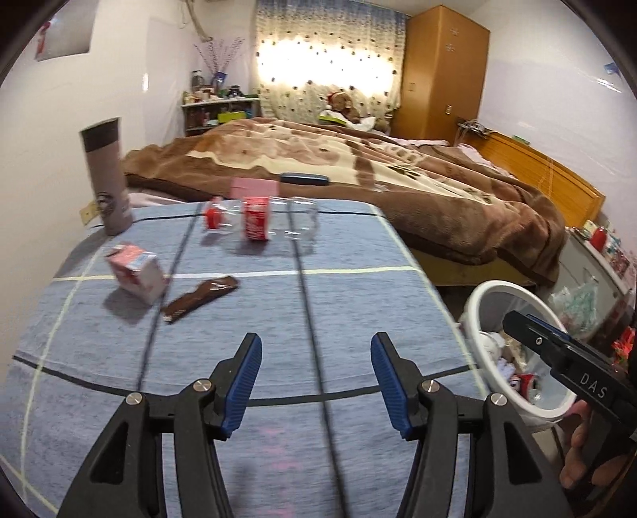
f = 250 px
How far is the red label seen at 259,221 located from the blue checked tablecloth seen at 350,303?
14.9 centimeters

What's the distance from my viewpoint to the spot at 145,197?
48.1 centimeters

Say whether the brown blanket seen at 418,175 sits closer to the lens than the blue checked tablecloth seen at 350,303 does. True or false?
False

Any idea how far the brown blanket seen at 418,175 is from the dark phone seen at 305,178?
48.6 centimeters

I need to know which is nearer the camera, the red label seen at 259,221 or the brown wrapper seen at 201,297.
The brown wrapper

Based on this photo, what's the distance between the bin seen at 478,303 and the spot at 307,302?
22.5 centimeters

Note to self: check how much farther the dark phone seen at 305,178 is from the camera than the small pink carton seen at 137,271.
45.9 centimeters

